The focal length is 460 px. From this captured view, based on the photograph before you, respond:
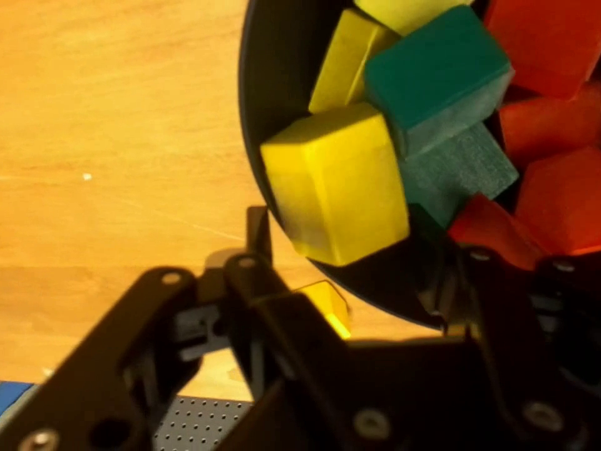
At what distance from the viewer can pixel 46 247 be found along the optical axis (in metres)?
0.29

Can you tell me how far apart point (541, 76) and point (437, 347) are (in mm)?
108

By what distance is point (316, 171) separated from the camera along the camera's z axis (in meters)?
0.14

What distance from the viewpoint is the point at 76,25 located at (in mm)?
199

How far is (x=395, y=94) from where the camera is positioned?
0.14m

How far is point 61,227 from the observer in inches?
10.89

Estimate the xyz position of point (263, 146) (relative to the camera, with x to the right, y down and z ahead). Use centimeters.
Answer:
(-1.2, -2.6, 14.9)

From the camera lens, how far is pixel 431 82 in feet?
0.45

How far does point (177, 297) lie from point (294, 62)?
0.295ft

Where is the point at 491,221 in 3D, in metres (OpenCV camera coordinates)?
(0.063, -0.001, 0.157)

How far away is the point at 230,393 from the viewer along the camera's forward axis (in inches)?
13.16

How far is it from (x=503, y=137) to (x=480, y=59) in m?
0.05

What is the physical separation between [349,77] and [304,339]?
4.09 inches

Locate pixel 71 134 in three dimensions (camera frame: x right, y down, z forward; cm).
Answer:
(-12.0, -4.8, 23.4)

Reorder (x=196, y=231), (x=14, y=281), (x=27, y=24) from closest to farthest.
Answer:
(x=27, y=24) < (x=196, y=231) < (x=14, y=281)

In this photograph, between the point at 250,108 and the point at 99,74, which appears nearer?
the point at 250,108

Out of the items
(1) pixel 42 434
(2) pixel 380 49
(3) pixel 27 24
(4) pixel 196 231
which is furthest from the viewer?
(4) pixel 196 231

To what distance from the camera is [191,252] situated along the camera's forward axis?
26.3 cm

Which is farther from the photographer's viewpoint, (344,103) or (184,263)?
(184,263)

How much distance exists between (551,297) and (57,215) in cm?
26.0

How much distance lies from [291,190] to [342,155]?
0.067ft

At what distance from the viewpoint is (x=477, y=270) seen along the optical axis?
0.365ft

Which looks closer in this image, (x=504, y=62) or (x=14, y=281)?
(x=504, y=62)
